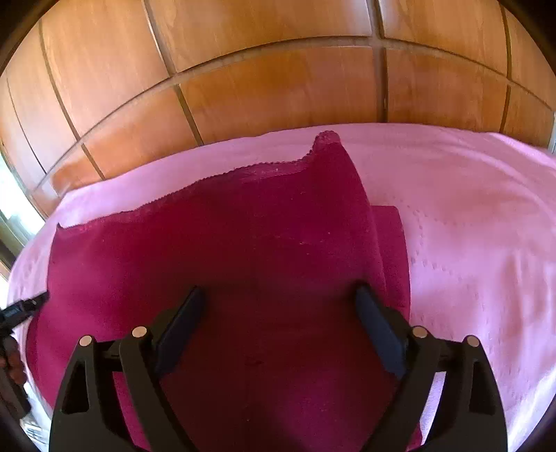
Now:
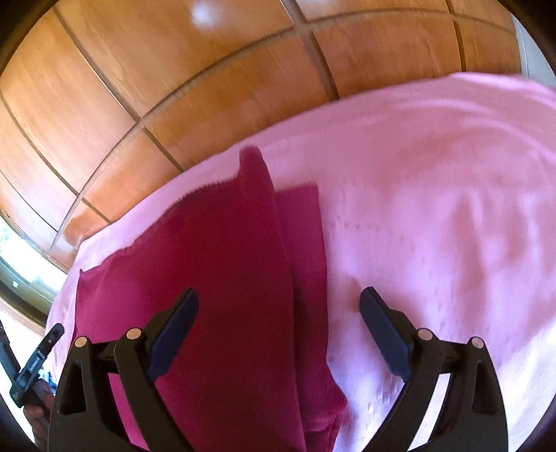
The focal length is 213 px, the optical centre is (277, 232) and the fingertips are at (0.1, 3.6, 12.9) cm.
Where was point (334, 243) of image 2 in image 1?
[412, 279]
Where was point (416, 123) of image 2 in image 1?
[469, 172]
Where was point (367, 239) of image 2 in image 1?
[441, 279]
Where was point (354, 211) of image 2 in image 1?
[427, 246]
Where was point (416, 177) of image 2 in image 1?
[477, 225]
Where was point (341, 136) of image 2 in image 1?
[400, 162]
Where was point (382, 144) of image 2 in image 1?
[441, 183]
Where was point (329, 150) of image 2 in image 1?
[389, 172]
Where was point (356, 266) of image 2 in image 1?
[430, 305]
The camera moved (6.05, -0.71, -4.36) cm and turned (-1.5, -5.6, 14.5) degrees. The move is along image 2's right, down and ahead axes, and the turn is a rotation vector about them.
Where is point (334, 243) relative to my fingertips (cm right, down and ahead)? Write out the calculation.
Same point in image 1: (412, 279)
Lens distortion: too large to triangulate
Depth ≈ 15.6 cm
Right of the camera = (x - centre x) · depth / focal length = (334 - 277) · 15.6 / 213 = 4.2 cm
Down from the camera = (y - centre y) · depth / focal length = (243 - 232) · 15.6 / 213 = 0.8 cm
Offset = (right, down, depth) - fingertips = (4.2, 0.8, 15.6) - (0.1, 3.6, 12.9) = (4.1, -2.8, 2.7) cm
Between the fingers? no
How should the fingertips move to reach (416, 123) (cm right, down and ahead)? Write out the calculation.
Same point in image 1: (469, 172)
Lens distortion: too large to triangulate
Depth ≈ 19.7 cm
Right of the camera ≈ 17.2 cm
Down from the camera ≈ -13.6 cm
Offset = (right, down, depth) - fingertips = (17.2, -13.6, 19.7) - (0.1, 3.6, 12.9) = (17.1, -17.2, 6.8) cm
Between the fingers? no
